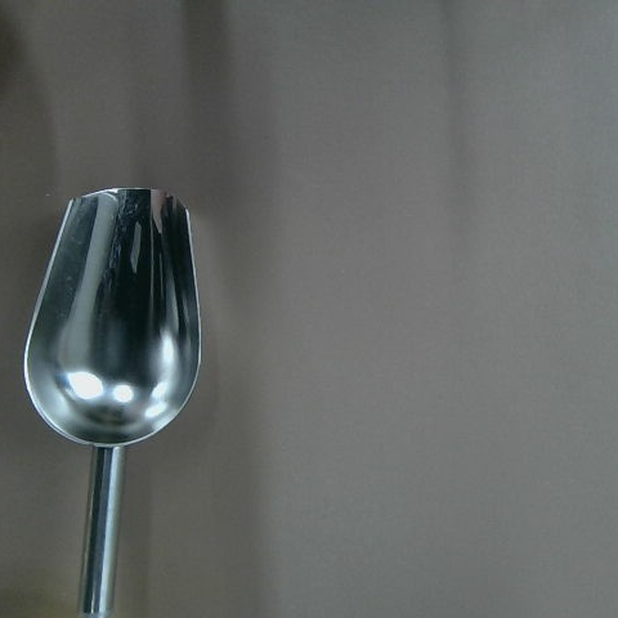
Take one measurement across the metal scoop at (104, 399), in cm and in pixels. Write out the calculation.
Physical size ≈ 8.6 cm
Opposite edges: (25, 379), (175, 417)
Size in pixels = √((175 - 25)² + (417 - 379)²) = 155 px
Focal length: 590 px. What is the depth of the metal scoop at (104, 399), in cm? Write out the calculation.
Distance from the camera = focal length · physical size / size in pixels = 590 · 8.6 / 155 = 32.7 cm
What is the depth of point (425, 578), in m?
0.38
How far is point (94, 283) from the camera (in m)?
0.34
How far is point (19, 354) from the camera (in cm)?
37.2
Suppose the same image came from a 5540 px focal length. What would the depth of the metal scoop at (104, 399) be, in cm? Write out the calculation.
Distance from the camera = focal length · physical size / size in pixels = 5540 · 8.6 / 155 = 307.4 cm
